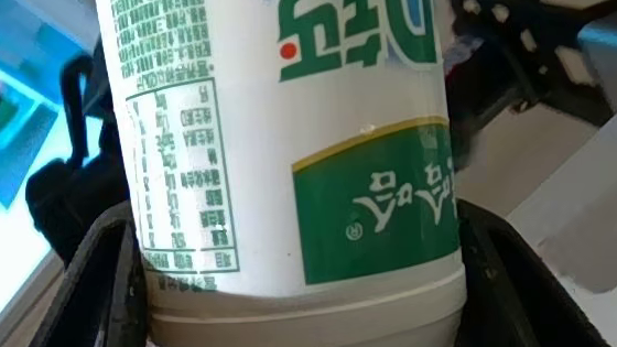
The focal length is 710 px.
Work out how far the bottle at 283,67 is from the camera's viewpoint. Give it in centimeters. 8.6 cm
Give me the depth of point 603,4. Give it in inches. 23.1 in
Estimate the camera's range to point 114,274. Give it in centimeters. 9.7 cm
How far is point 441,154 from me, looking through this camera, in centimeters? 9.6 cm
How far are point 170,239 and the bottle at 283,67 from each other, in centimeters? 2.7 cm
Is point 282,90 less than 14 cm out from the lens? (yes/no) Yes
